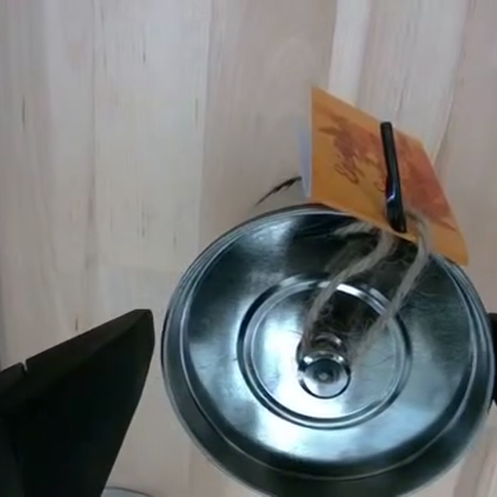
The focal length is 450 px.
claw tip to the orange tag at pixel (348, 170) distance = 1.6 inches
